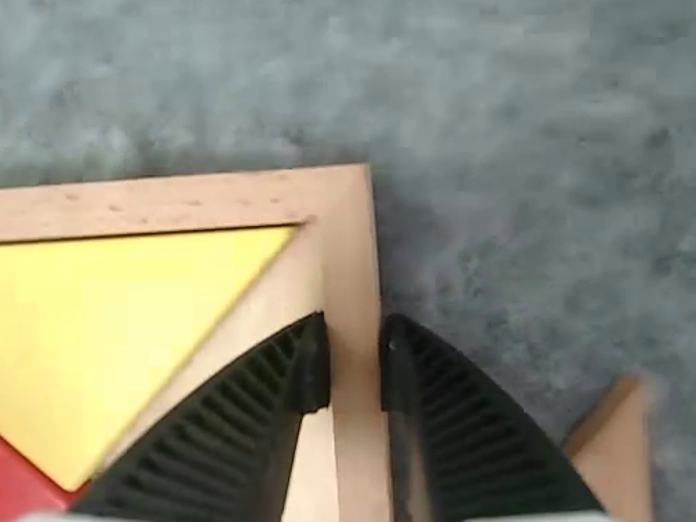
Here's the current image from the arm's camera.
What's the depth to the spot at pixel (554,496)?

3.3 inches.

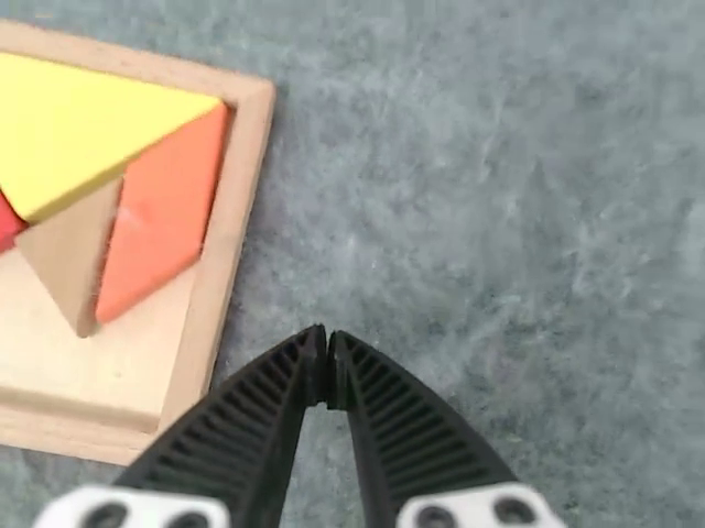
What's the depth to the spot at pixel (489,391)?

6.5 inches.

